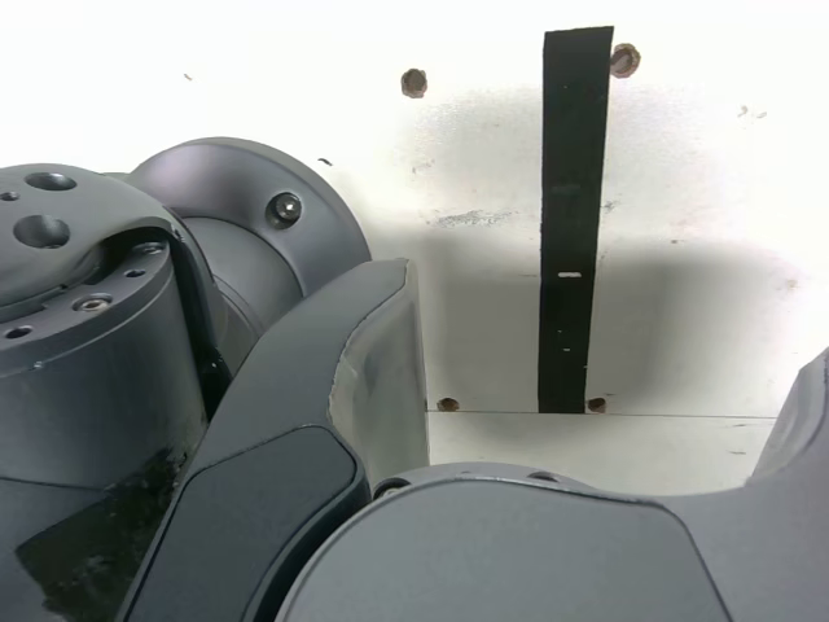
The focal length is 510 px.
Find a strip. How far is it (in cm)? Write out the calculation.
Pixel: (570, 222)
Edge pixels: (551, 412), (579, 29)
Size in the image = √((579 − 551)² + (412 − 29)²) = 384 px
Actual size ≈ 14.8 cm
Depth = focal length × actual size / size in the image = 510 × 14.8 / 384 = 19.7 cm
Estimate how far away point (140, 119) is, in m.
0.18
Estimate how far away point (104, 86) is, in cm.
17.7
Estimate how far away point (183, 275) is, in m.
0.11
